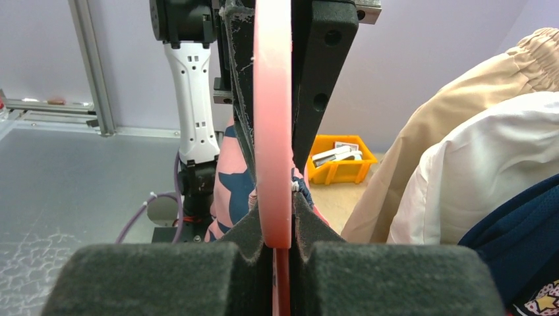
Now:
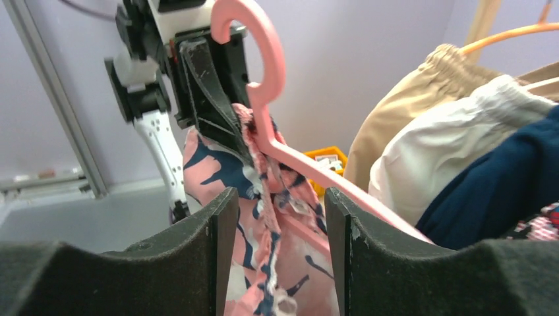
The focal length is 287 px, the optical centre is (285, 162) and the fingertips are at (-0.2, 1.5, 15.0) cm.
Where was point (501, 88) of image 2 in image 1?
out of view
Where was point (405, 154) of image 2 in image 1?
[475, 143]
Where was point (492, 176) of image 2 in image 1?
out of view
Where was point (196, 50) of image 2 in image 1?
out of view
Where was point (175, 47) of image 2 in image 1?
out of view
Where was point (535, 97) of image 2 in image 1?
out of view
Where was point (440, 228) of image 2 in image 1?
[508, 237]
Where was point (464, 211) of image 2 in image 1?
[548, 224]
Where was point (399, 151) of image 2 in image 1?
[469, 138]
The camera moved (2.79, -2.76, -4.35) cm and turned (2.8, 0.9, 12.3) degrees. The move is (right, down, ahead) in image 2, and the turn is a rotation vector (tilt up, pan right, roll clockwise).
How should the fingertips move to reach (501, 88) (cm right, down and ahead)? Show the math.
In image 1: out of view, so can't triangulate
Depth by eye ≈ 23.3 cm
Right of the camera ≈ 17.9 cm
Down from the camera ≈ -6.1 cm
Offset = (right, down, depth) - fingertips = (17.9, -6.1, 23.3) - (-0.2, 1.5, 15.0) = (18.1, -7.6, 8.3) cm
Between the fingers? no
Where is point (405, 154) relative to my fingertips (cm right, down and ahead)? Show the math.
In image 1: (475, 143)
Lens distortion: small
With the camera's turn undone = (475, 143) rotated by (-2.8, -0.9, -12.3) degrees = (461, 118)
Disparity in x = 461 - 405 = 56 px
Pixels from centre = 461 - 285 = 176 px
Depth = (focal length · move right - pixels from centre · move ahead) / disparity = (287 · 2.79 - 176 · (-4.35)) / 56 = (800.73 - (-765.6)) / 56 = 1566.33 / 56 = 28.0 cm
Right of the camera = (x - centre x) · depth / focal length = (405 - 285) · 28.0 / 287 = 11.7 cm
Down from the camera = (y - centre y) · depth / focal length = (154 - 162) · 28.0 / 287 = -0.8 cm
Offset = (right, down, depth) - fingertips = (11.7, -0.8, 28.0) - (-0.2, 1.5, 15.0) = (11.9, -2.3, 13.0) cm
Between the fingers? no
